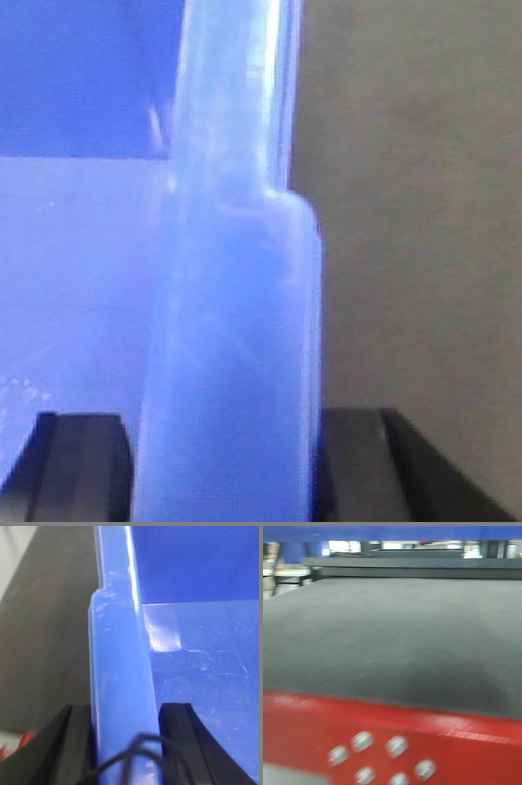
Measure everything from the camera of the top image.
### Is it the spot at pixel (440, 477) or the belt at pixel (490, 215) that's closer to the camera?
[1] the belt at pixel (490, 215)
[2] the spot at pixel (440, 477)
2

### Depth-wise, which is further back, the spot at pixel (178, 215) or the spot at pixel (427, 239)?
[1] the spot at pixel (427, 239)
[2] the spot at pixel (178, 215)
1

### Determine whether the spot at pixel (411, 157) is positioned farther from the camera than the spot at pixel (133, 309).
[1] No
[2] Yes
2

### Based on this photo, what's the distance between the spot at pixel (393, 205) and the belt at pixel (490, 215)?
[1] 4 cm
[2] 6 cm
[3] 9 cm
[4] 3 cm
2

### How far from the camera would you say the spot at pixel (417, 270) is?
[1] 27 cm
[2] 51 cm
2

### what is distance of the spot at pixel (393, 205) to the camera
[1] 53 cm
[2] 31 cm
1

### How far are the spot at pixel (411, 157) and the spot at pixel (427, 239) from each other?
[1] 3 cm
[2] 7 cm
2

